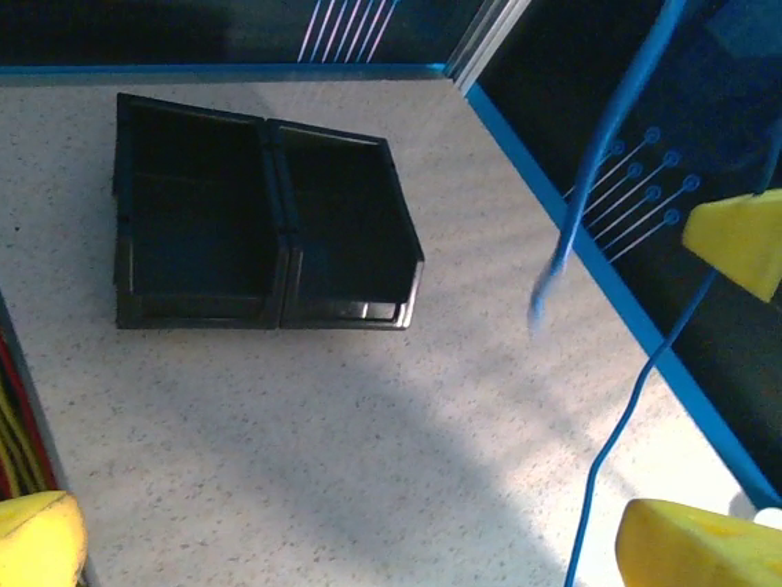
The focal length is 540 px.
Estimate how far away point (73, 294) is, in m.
0.405
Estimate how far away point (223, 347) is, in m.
0.433
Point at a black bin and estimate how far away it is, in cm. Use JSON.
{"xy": [201, 255], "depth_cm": 46.1}
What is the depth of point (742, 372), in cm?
62.4
